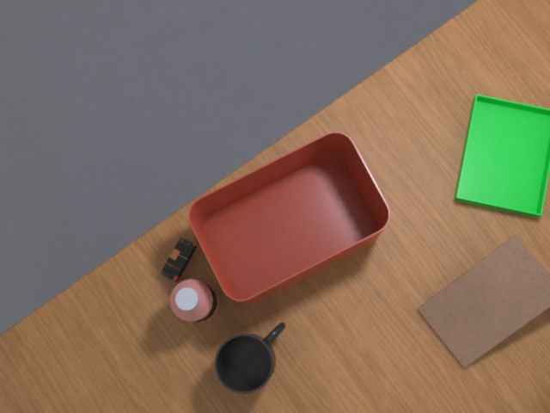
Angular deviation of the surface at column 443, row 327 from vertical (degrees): 71
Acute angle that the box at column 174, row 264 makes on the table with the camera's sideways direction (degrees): 62
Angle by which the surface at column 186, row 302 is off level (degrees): 0
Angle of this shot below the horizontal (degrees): 81
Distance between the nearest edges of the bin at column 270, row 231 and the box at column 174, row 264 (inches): 0.6
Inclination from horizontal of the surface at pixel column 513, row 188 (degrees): 0
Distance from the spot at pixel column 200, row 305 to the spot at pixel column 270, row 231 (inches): 7.0
